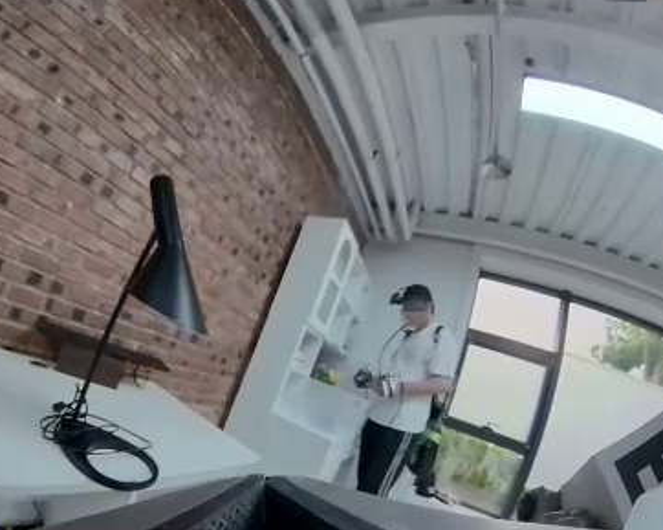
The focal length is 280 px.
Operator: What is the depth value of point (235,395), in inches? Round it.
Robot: Approximately 54 inches.
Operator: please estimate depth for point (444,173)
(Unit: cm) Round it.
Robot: Approximately 235 centimetres.
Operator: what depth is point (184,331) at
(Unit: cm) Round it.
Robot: Approximately 103 centimetres.
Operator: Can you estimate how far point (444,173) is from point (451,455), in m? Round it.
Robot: Approximately 2.35 metres.
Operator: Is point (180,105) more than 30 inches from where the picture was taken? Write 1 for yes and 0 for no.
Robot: 1
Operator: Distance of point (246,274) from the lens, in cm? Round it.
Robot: Approximately 137 centimetres.
